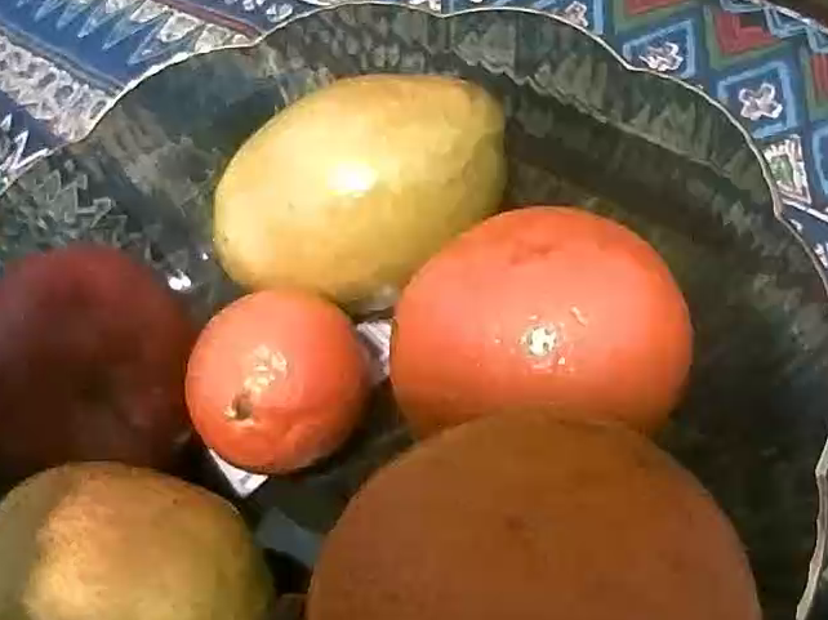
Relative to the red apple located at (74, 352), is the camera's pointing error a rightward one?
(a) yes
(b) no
a

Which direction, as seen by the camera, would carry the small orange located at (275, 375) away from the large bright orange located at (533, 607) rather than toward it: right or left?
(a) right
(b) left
b

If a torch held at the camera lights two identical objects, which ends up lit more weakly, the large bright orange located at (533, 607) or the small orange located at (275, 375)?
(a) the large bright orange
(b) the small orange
b

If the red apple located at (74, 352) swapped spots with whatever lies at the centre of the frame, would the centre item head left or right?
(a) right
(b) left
b

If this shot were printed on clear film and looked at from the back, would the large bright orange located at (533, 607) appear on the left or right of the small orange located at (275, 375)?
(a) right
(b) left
b

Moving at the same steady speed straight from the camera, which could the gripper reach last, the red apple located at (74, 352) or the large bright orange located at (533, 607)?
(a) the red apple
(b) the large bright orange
a

